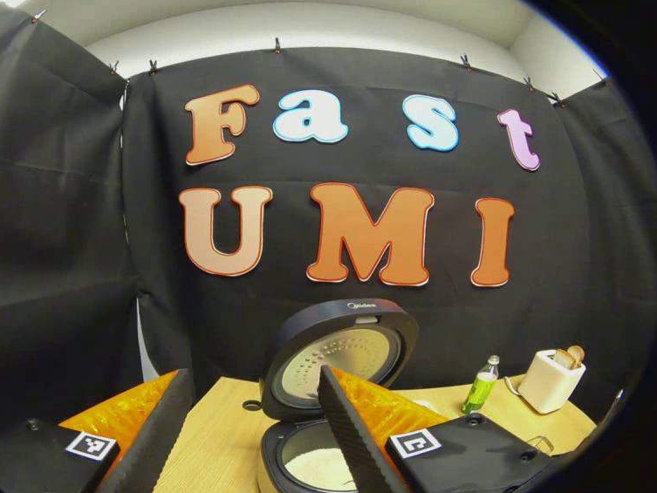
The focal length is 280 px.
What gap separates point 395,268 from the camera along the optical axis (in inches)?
32.33

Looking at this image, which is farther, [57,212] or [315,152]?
[315,152]

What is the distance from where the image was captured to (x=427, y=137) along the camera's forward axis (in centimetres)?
83.5

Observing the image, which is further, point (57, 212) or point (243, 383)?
point (243, 383)

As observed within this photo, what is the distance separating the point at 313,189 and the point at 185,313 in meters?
0.687

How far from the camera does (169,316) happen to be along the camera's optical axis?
0.884 m

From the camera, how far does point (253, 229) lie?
2.685ft

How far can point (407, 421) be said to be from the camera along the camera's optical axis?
0.089m

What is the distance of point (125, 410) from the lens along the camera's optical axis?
0.237 feet

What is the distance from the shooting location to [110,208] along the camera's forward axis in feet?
2.421

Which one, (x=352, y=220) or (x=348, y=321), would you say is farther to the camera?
(x=352, y=220)

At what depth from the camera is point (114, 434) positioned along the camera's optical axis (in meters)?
0.054

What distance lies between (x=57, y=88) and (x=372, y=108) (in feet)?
3.398

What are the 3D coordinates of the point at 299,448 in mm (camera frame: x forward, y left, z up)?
(352, 17, -378)

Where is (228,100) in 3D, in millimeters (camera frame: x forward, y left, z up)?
(819, 315, 595)

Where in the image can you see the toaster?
[552, 380]

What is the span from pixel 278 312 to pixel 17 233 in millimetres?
800

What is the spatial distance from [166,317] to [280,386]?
753 mm
